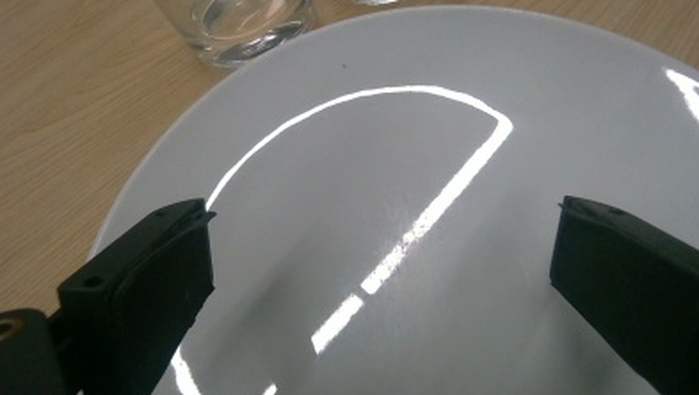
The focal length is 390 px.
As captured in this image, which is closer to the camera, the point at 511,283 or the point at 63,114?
the point at 511,283

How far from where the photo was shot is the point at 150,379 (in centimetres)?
6.8

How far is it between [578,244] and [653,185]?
53 mm

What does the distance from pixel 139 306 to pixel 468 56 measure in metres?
0.128

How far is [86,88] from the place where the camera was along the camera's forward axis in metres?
0.190

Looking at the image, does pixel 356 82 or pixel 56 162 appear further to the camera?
pixel 56 162

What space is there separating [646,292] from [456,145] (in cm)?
7.6

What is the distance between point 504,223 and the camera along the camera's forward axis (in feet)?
0.398

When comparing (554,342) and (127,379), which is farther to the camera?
(554,342)

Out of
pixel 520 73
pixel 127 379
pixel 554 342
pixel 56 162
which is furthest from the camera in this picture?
pixel 56 162

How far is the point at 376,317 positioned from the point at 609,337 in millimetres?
58

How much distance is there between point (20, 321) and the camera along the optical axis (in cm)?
5.4

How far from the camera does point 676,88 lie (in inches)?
4.46

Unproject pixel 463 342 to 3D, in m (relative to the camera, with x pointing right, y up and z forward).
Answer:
(0.032, -0.041, 0.109)

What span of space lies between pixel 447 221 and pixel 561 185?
3.7 centimetres

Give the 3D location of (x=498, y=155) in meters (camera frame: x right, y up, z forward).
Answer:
(0.050, 0.014, 0.131)

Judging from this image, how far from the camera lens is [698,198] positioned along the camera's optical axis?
10.9 centimetres

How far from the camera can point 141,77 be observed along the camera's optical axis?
0.187 metres

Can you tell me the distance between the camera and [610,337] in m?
0.079

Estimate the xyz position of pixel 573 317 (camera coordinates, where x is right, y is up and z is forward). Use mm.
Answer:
(62, -33, 107)

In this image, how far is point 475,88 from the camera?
0.139 meters

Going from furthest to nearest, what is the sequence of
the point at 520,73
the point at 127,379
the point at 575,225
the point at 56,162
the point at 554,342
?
1. the point at 56,162
2. the point at 520,73
3. the point at 554,342
4. the point at 575,225
5. the point at 127,379

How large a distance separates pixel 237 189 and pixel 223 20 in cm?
8.5
